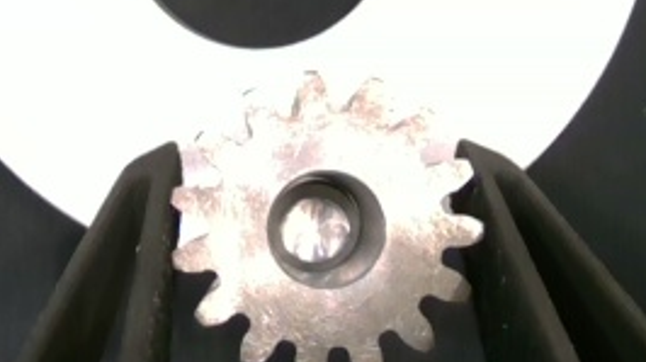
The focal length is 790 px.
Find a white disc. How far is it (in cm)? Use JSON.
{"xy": [486, 23], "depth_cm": 14.1}
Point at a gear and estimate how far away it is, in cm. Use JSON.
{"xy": [319, 227], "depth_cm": 11.3}
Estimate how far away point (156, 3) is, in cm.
14.7
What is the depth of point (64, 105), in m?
0.152
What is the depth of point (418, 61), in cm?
14.3
